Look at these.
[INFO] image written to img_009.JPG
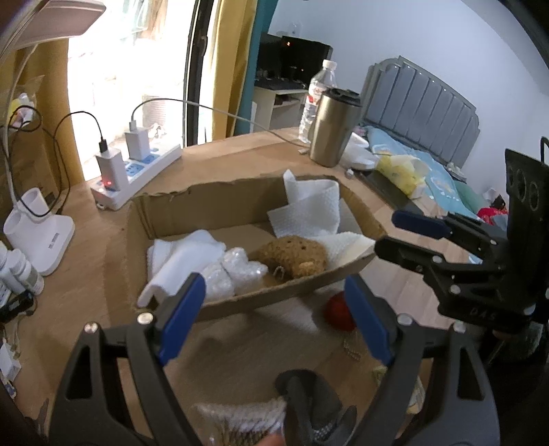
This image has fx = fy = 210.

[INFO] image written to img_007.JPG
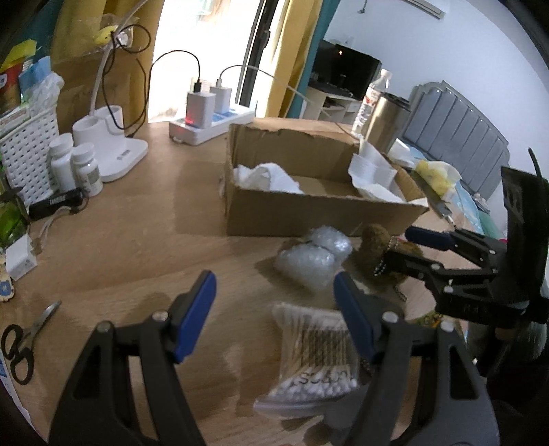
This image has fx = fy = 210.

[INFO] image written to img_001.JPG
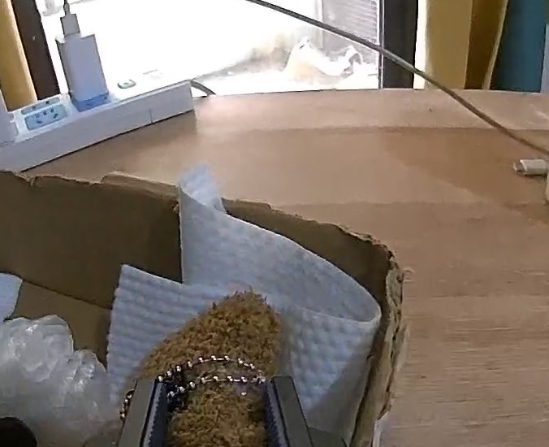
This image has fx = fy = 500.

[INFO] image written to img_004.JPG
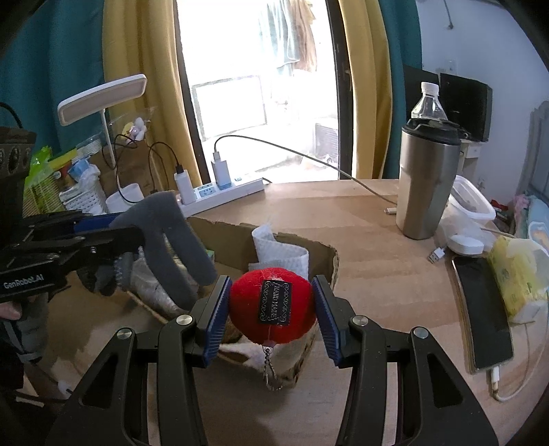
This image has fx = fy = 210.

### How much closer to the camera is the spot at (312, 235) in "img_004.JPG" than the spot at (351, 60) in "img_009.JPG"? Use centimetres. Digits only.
115.5

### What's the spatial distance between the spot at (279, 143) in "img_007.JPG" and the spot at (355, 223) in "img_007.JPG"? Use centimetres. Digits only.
13.8

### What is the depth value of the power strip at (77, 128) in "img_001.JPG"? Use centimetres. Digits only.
35.4

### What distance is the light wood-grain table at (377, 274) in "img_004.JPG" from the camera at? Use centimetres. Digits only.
23.1

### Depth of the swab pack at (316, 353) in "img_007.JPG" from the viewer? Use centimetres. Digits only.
11.7

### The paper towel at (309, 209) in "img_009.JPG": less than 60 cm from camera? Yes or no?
Yes.

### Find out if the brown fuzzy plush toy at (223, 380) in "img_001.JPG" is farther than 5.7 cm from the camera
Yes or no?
Yes.

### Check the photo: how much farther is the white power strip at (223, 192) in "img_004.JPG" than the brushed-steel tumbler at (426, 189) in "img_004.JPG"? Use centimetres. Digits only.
19.9

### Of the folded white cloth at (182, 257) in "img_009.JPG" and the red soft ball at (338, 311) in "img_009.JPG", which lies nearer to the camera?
folded white cloth

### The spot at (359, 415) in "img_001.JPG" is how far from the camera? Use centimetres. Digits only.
12.1

